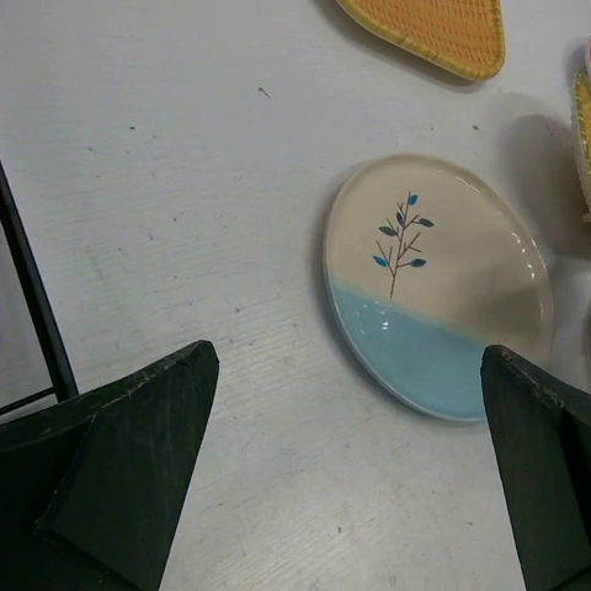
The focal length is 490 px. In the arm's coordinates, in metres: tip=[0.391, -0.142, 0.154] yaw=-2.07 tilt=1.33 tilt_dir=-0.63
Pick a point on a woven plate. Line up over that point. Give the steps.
Woven plate: pixel (453, 33)
Where the gripper would land: (233, 421)
Error right in the picture: about 0.161 m
Error up in the picture: about 0.377 m
Picture right, in the arm's axes = (cos(yaw), sin(yaw)) = (cos(-2.07), sin(-2.07)) = (-0.479, -0.878)
Picture up, in the arm's axes = (-sin(yaw), cos(yaw)) = (0.878, -0.479)
Move = error right * picture right + error up * picture up = 0.161 * (-0.479, -0.878) + 0.377 * (0.878, -0.479) = (0.254, -0.322) m
New position = tip + move = (0.391, -0.142) + (0.254, -0.322) = (0.645, -0.464) m
Distance to move = sqrt(0.254^2 + (-0.322)^2) = 0.410 m
Lined up already (within 0.02 m)? 0.410 >= 0.02, so no
